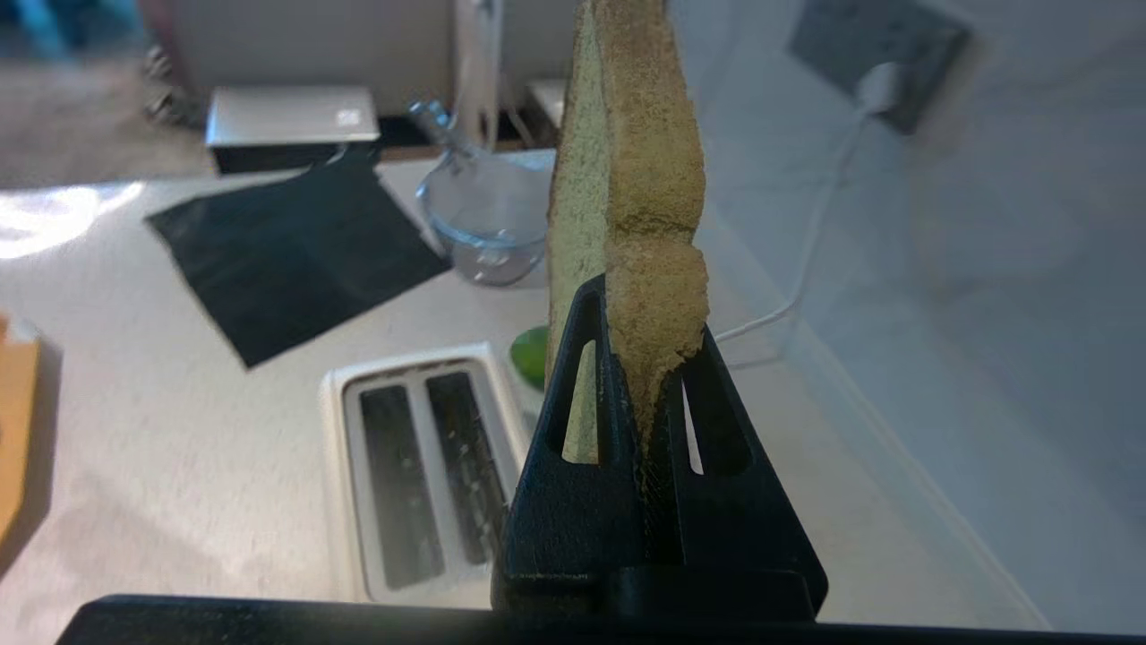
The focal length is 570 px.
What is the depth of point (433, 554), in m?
0.31
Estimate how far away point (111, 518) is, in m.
0.45
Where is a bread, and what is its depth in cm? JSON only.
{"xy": [627, 200], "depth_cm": 9.3}
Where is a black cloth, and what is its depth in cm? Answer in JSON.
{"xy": [300, 249], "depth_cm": 67.6}
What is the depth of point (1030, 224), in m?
0.42
